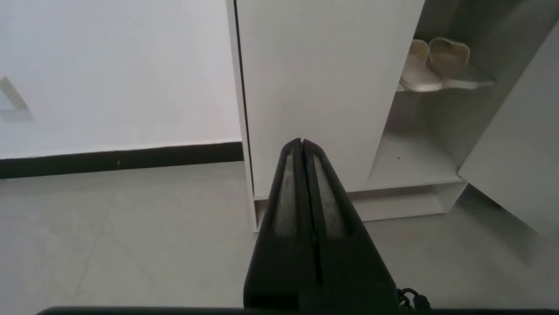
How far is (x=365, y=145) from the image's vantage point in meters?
0.47

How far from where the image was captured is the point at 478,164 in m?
0.52

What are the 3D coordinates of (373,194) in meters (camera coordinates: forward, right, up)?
(0.672, 0.225, -0.078)

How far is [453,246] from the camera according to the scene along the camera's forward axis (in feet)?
1.96

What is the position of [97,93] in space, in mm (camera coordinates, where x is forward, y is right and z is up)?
(608, -385, 146)

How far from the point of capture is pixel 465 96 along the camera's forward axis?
1.805 ft

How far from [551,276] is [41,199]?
1.12 m

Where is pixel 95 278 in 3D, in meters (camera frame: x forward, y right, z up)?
(0.555, -0.355, -0.228)

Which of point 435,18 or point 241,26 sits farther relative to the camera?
point 435,18

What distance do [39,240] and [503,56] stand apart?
3.141 ft

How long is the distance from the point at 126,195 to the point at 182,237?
19.7 centimetres

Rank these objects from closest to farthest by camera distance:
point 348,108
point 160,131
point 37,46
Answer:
point 348,108 → point 37,46 → point 160,131

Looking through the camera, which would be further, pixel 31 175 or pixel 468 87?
pixel 31 175

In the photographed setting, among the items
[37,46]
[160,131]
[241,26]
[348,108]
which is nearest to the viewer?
[241,26]

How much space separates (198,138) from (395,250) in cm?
51.7

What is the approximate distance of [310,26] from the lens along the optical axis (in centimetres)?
32.2

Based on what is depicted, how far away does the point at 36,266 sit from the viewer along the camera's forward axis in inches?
22.66

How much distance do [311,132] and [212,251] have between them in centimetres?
33.7

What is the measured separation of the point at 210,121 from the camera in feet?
2.24

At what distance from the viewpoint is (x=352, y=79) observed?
0.38m

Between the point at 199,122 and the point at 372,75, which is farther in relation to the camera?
the point at 199,122

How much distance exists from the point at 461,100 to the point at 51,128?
2.918ft

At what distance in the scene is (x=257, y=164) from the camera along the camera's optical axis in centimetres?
45.8
